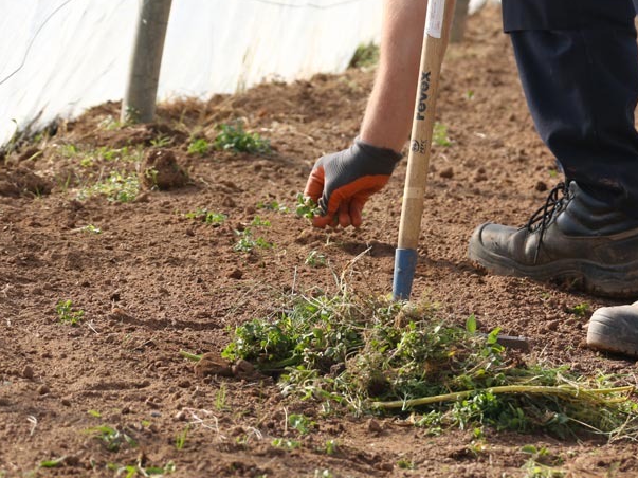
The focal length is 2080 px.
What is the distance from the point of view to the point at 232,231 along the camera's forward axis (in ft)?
21.7

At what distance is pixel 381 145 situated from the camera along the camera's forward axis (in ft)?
20.5

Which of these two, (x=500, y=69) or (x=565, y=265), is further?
(x=500, y=69)

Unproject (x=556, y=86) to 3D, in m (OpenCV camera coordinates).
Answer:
(0.69, -0.44, 6.03)

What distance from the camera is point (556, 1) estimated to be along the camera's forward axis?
19.4 ft

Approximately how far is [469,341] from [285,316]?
53 cm

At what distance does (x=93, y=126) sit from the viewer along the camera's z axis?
27.9 feet

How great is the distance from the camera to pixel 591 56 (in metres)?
5.94

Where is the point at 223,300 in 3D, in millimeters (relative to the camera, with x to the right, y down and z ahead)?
(-251, 163, 5494)

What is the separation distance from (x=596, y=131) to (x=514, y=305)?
55 cm

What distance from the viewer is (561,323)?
5647 millimetres

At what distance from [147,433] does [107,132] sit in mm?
4361

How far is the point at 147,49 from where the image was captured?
829cm

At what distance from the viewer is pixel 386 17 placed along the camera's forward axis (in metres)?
6.22

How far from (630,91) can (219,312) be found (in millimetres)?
1465

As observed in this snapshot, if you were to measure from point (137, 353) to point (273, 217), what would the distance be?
7.33ft

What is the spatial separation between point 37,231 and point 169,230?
1.45ft

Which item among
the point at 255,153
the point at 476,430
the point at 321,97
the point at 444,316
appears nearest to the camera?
the point at 476,430

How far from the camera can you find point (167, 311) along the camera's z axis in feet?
17.5

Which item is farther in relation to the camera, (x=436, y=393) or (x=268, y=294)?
(x=268, y=294)

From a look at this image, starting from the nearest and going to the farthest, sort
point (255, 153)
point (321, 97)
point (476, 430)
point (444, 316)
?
point (476, 430) → point (444, 316) → point (255, 153) → point (321, 97)

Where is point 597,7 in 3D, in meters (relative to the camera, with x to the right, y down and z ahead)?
(0.79, -0.66, 5.95)

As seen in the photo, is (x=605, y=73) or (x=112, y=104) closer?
(x=605, y=73)
